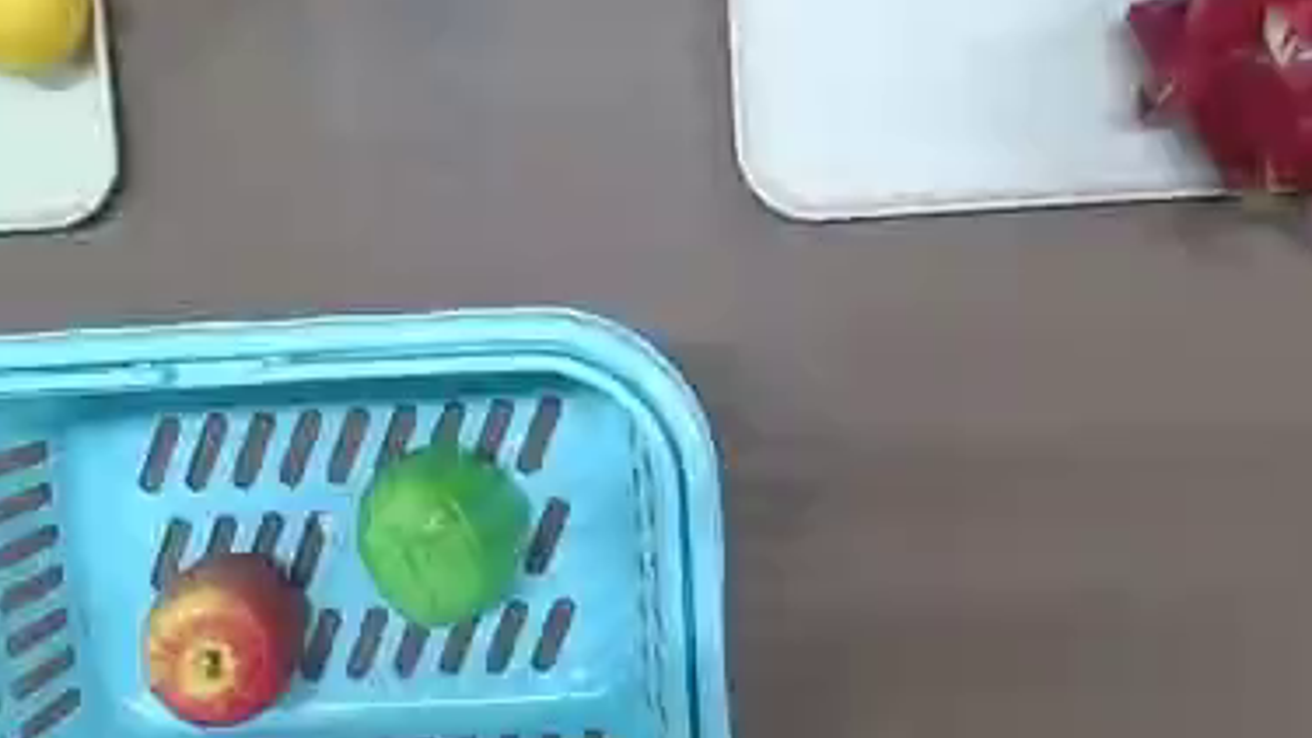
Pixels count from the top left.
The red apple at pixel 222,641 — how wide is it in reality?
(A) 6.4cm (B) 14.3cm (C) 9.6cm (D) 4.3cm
A
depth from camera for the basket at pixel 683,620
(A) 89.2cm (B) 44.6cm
B
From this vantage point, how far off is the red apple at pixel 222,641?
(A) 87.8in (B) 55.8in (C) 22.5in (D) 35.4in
C
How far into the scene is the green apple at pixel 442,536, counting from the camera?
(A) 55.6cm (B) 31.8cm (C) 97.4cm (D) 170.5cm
A
